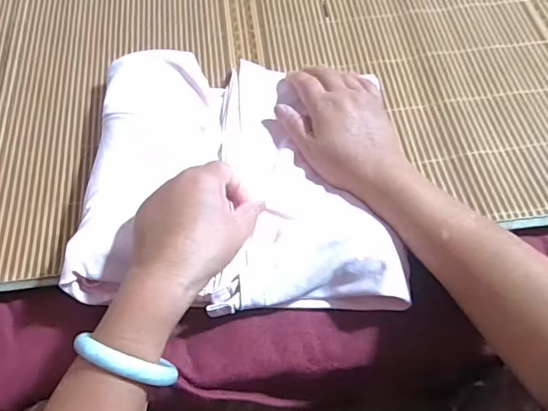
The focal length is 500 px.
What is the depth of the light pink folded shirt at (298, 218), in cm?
47.2
